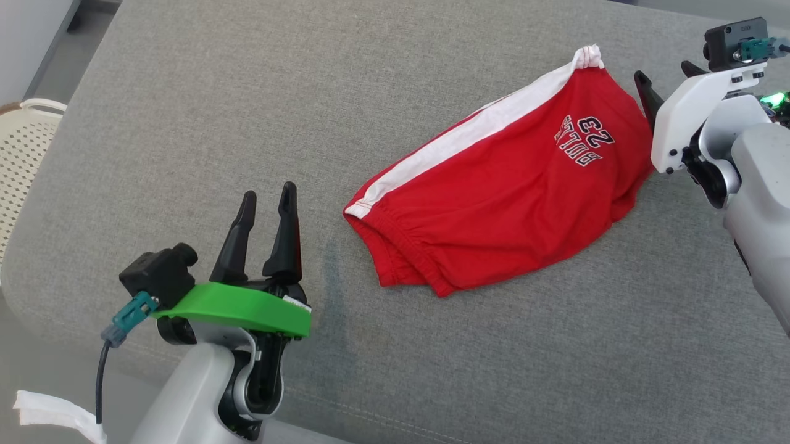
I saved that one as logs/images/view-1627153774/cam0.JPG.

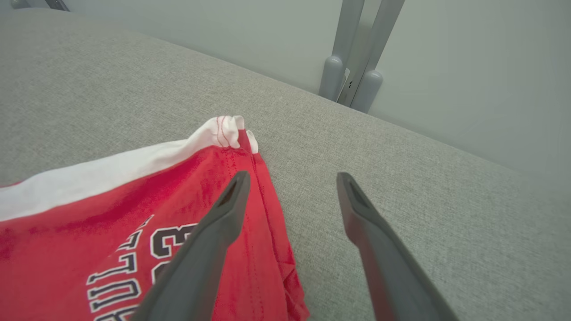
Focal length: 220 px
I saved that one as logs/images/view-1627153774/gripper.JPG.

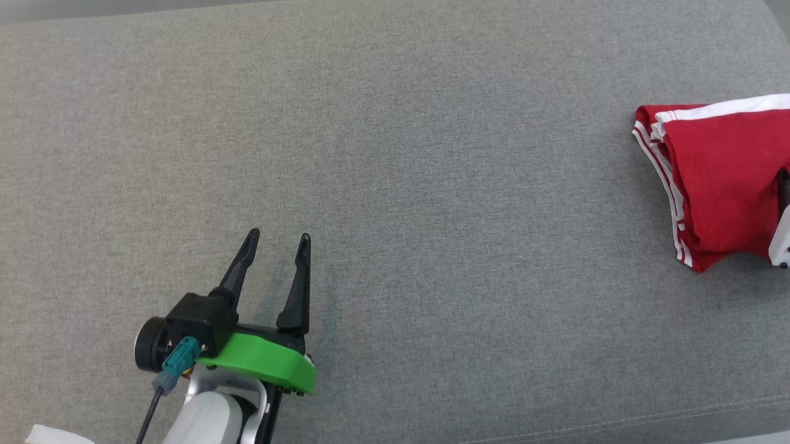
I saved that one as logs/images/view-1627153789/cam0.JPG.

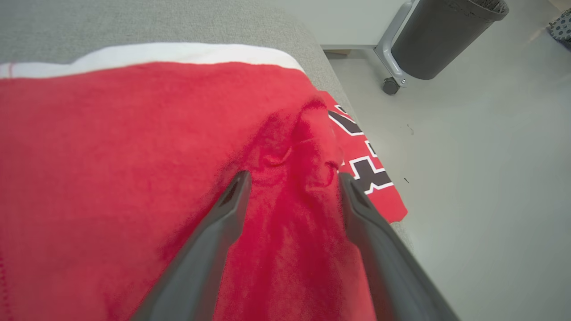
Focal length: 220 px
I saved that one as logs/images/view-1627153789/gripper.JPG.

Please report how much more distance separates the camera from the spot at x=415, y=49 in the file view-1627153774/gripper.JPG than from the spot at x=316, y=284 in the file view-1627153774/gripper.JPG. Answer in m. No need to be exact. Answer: 0.25 metres, approximately.
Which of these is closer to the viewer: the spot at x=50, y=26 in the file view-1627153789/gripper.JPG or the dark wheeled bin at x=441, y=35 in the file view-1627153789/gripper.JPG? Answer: The spot at x=50, y=26 in the file view-1627153789/gripper.JPG is in front.
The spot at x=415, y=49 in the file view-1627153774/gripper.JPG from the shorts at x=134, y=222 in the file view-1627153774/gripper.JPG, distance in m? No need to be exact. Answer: Looks like 0.47 metres.
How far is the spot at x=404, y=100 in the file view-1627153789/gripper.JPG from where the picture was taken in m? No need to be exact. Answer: Depth: 0.88 metres.
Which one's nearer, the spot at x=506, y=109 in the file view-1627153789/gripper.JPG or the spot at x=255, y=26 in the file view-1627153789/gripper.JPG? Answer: The spot at x=255, y=26 in the file view-1627153789/gripper.JPG, it seems.
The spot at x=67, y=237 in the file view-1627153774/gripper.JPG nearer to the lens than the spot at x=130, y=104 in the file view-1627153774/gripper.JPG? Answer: yes
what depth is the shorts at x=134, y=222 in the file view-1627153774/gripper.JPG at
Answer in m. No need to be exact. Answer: It's roughly 0.14 metres from the lens.
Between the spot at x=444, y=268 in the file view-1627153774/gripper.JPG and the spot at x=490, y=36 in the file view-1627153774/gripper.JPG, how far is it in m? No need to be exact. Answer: Around 0.37 metres, point to point.
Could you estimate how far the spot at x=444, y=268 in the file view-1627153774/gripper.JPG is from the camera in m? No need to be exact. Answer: The spot at x=444, y=268 in the file view-1627153774/gripper.JPG sits about 0.15 metres away.
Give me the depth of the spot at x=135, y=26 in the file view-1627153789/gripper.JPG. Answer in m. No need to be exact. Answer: It's 0.20 metres away.
